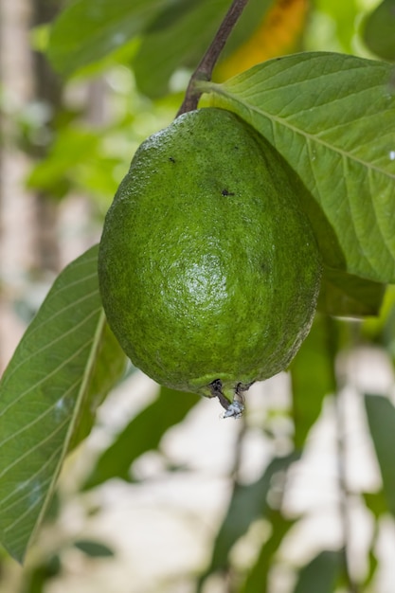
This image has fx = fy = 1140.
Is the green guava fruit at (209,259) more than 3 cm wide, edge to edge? yes
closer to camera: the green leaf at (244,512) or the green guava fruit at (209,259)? the green guava fruit
